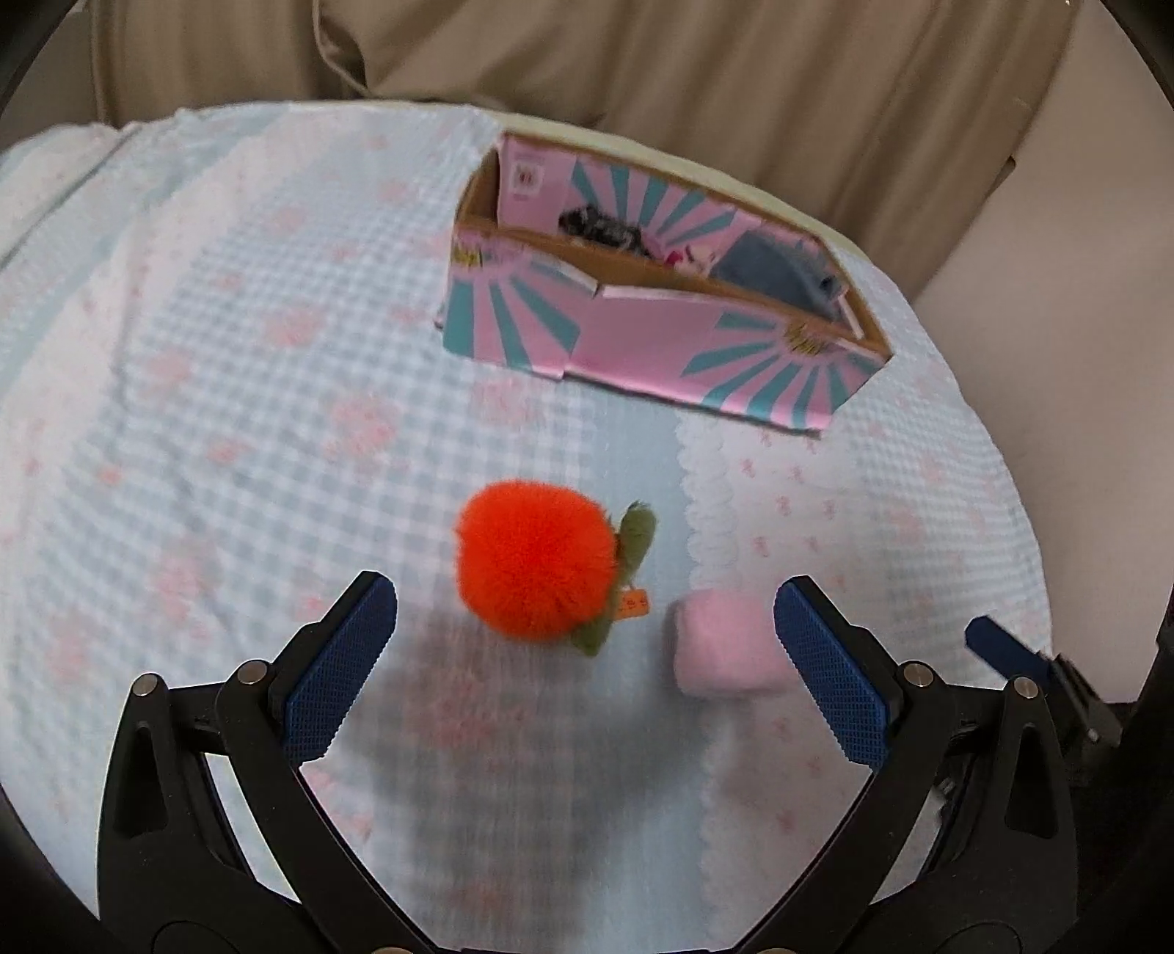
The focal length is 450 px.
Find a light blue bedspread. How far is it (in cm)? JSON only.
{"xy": [221, 368], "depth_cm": 23.4}
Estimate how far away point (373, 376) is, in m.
0.27
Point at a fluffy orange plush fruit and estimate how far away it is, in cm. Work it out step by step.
Pixel: (534, 560)
Edge pixels: (456, 560), (616, 560)
Size in the image = 616 - 456 = 160 px
Actual size ≈ 7.3 cm
Depth = focal length × actual size / size in the image = 450 × 7.3 / 160 = 20.5 cm
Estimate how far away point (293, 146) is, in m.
0.42
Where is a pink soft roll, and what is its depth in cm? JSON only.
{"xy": [723, 644], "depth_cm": 19.0}
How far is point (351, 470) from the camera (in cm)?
23.1
